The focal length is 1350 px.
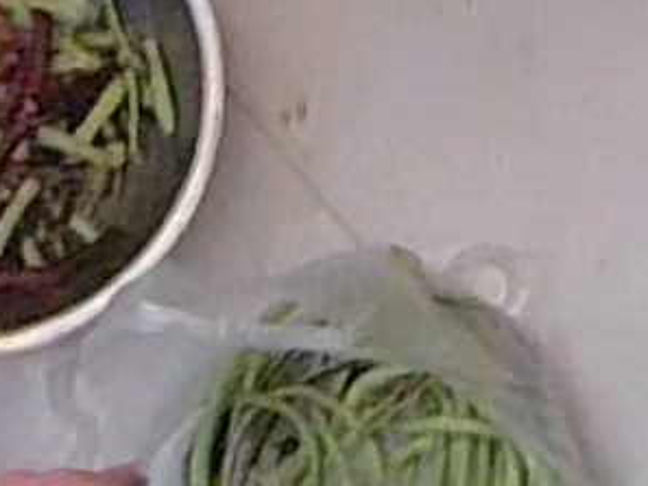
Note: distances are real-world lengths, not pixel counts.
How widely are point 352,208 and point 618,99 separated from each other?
172 mm

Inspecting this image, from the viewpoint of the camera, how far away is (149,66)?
0.79 m

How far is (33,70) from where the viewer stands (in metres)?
0.78

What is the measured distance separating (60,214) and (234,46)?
142 mm

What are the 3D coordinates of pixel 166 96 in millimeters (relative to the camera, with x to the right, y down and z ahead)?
(-91, -85, 793)

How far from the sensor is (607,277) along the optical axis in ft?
2.54

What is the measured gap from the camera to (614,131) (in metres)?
0.80

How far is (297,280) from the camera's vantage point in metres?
0.75

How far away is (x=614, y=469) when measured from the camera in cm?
79.8

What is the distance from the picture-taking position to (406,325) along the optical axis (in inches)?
25.70

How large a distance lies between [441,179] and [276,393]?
16.1 centimetres

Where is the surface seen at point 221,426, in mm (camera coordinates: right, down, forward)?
(-58, 103, 762)

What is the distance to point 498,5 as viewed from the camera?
0.81m

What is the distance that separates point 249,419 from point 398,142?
187 millimetres

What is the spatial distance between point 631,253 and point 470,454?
0.503ft

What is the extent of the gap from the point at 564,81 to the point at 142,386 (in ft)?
1.02

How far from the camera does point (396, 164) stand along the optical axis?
0.81 metres

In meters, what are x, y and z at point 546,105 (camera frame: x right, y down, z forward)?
(0.133, -0.082, 0.800)
